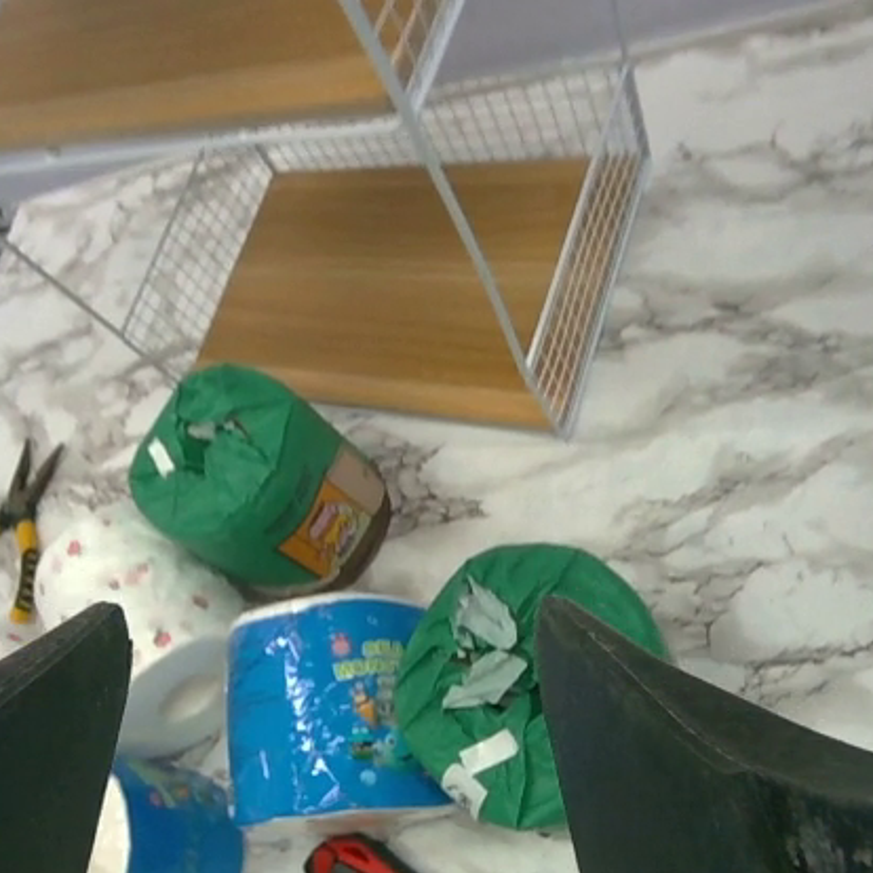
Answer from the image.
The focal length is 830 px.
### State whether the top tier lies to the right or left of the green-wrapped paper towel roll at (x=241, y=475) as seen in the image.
left

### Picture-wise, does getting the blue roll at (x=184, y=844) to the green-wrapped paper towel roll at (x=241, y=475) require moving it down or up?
up

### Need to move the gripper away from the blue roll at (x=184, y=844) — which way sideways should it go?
right

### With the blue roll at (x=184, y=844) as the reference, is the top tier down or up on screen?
up

